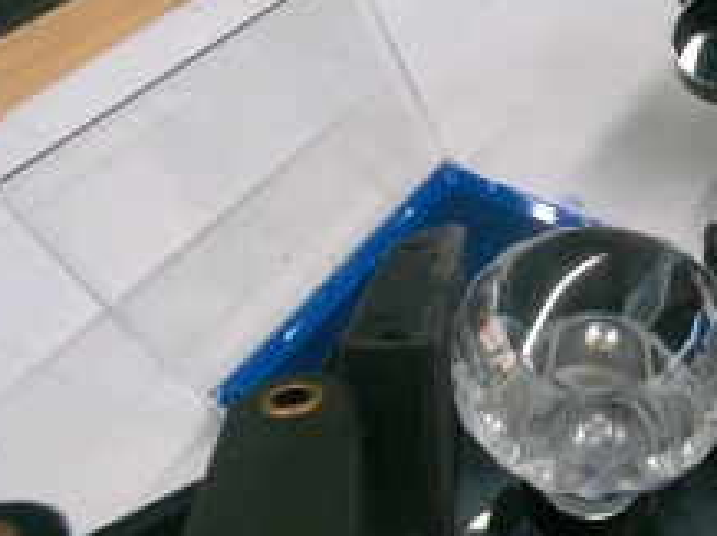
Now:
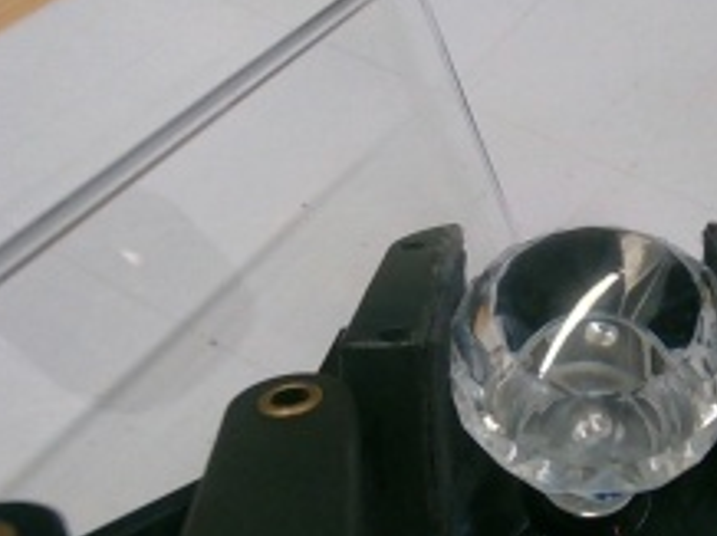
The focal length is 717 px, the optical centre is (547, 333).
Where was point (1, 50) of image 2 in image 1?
[99, 66]
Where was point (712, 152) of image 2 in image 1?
[590, 100]
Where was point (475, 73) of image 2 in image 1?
[424, 61]
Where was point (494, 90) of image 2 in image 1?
[437, 70]
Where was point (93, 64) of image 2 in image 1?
[161, 70]
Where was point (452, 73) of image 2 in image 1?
[407, 61]
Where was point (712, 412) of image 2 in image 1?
moved
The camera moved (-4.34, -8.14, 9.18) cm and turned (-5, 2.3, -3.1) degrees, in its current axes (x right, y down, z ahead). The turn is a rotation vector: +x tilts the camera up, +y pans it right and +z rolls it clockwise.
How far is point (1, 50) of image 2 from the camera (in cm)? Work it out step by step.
Same point in image 1: (99, 66)
Lens distortion: small
Without the rotation = (99, 66) rotated by (5, -2.3, 3.1) degrees = (57, -43)
Shift in y = -43 − 50 = -93 px
Pixels from centre = -43 − 333 = -376 px
Depth = (focal length × move down − pixels from centre × move ahead) / shift = (717 × (-8.14) − (-376) × 9.18) / (-93) = (-5836.38 − (-3451.68)) / (-93) = -2384.7 / (-93) = 25.6 cm
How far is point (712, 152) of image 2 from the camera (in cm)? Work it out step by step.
Same point in image 1: (590, 100)
Lens distortion: small
Without the rotation = (590, 100) rotated by (5, -2.3, 3.1) degrees = (577, 31)
Shift in x = 577 − 712 = -135 px
Pixels from centre = 577 − 547 = 30 px
Depth = (focal length × move right − pixels from centre × move ahead) / shift = (717 × (-4.34) − 30 × 9.18) / (-135) = (-3111.78 − 275.4) / (-135) = -3387.18 / (-135) = 25.1 cm
